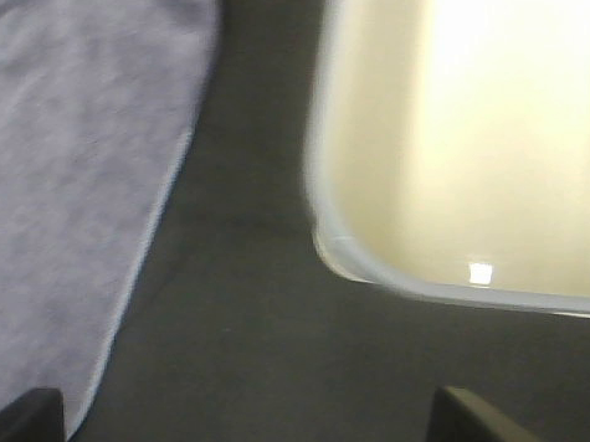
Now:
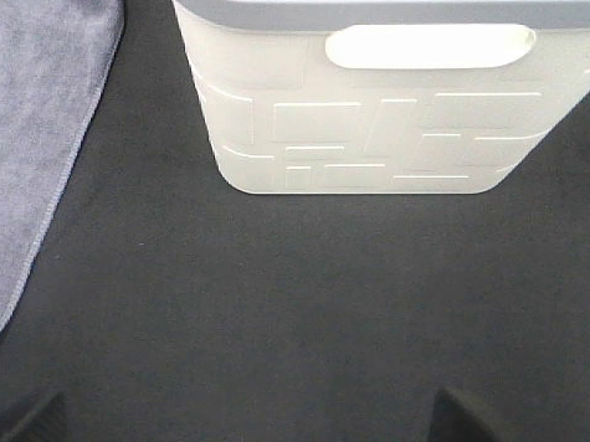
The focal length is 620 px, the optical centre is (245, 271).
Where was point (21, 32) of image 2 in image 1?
[100, 42]
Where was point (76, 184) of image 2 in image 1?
[159, 251]
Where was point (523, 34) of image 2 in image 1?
out of view
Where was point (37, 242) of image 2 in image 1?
[117, 319]
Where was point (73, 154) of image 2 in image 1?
[157, 213]
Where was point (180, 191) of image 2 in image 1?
[275, 270]
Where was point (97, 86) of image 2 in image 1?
[187, 126]
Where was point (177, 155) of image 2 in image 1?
[273, 224]
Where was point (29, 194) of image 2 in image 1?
[108, 259]
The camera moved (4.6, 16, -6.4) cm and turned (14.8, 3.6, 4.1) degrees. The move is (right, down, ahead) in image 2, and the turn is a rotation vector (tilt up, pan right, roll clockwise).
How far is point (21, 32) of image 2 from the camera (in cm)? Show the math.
In image 1: (100, 42)
Lens distortion: small
Without the rotation = (100, 42) rotated by (-14.8, -3.6, -4.1) degrees = (58, 221)
Disparity in y = 221 - 32 = 189 px
Pixels from centre = 221 - 271 = -50 px
Depth = (focal length · move down - pixels from centre · move ahead) / disparity = (620 · 16 - (-50) · (-6.4)) / 189 = (9920 - 320) / 189 = 9600 / 189 = 50.8 cm
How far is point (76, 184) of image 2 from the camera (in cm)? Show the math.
In image 1: (159, 251)
Lens distortion: small
Without the rotation = (159, 251) rotated by (-14.8, -3.6, -4.1) degrees = (120, 422)
Disparity in y = 422 - 184 = 238 px
Pixels from centre = 422 - 271 = 151 px
Depth = (focal length · move down - pixels from centre · move ahead) / disparity = (620 · 16 - 151 · (-6.4)) / 238 = (9920 - (-966.4)) / 238 = 10886.4 / 238 = 45.7 cm
